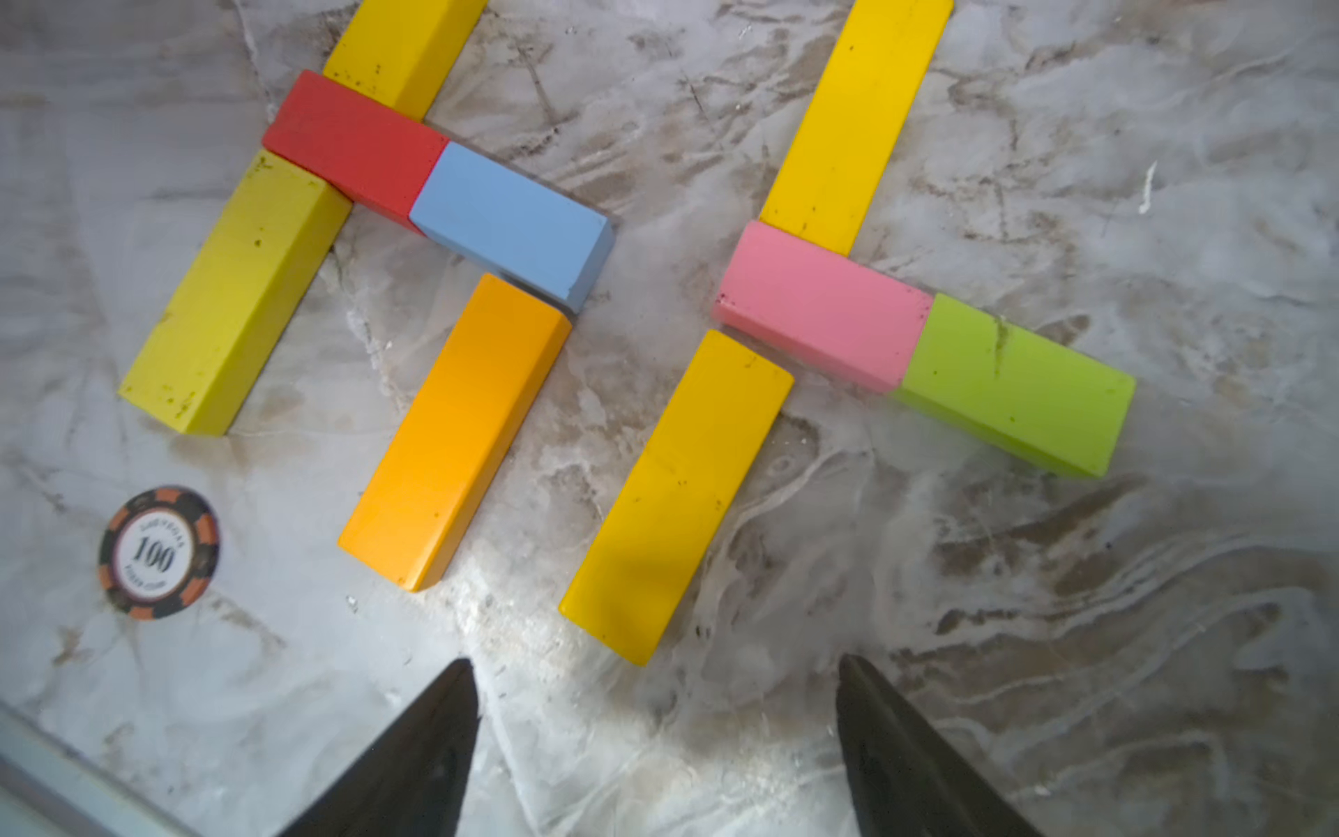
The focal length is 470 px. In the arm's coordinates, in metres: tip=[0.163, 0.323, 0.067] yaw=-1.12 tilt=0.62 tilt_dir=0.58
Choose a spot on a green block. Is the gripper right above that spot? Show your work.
Green block: at (992, 379)
Spot straight below the gripper: (677, 618)
Gap right in the image ≈ 0.092 m
Gap up in the image ≈ 0.066 m
Image right, in the arm's axes = (cos(yaw), sin(yaw)) = (cos(-1.12), sin(-1.12)) = (0.436, -0.900)
Image up, in the arm's axes = (-sin(yaw), cos(yaw)) = (0.900, 0.436)
Move = gap right * image right + gap up * image up = 0.092 * (0.436, -0.900) + 0.066 * (0.900, 0.436) = (0.100, -0.054) m
Goal = tip + move = (0.163, 0.323) + (0.100, -0.054) = (0.263, 0.269) m
Distance to move = sqrt(0.100^2 + (-0.054)^2) = 0.114 m
Lined up (within 0.02 m)? 0.114 >= 0.02, so no
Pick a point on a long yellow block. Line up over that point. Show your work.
Long yellow block: at (211, 341)
Spot straight below the gripper: (677, 618)
Gap right in the image ≈ -0.150 m
Gap up in the image ≈ 0.079 m
Image right, in the arm's axes = (cos(yaw), sin(yaw)) = (cos(-1.12), sin(-1.12)) = (0.436, -0.900)
Image up, in the arm's axes = (-sin(yaw), cos(yaw)) = (0.900, 0.436)
Move = gap right * image right + gap up * image up = -0.150 * (0.436, -0.900) + 0.079 * (0.900, 0.436) = (0.006, 0.169) m
Goal = tip + move = (0.163, 0.323) + (0.006, 0.169) = (0.169, 0.492) m
Distance to move = sqrt(0.006^2 + 0.169^2) = 0.169 m
Lined up to begin with (within 0.02 m)? 0.169 >= 0.02, so no
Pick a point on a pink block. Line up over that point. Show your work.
Pink block: at (839, 315)
Spot straight below the gripper: (677, 618)
Gap right in the image ≈ 0.049 m
Gap up in the image ≈ 0.084 m
Image right, in the arm's axes = (cos(yaw), sin(yaw)) = (cos(-1.12), sin(-1.12)) = (0.436, -0.900)
Image up, in the arm's axes = (-sin(yaw), cos(yaw)) = (0.900, 0.436)
Move = gap right * image right + gap up * image up = 0.049 * (0.436, -0.900) + 0.084 * (0.900, 0.436) = (0.097, -0.007) m
Goal = tip + move = (0.163, 0.323) + (0.097, -0.007) = (0.260, 0.316) m
Distance to move = sqrt(0.097^2 + (-0.007)^2) = 0.097 m
Lined up to begin with (within 0.02 m)? 0.097 >= 0.02, so no
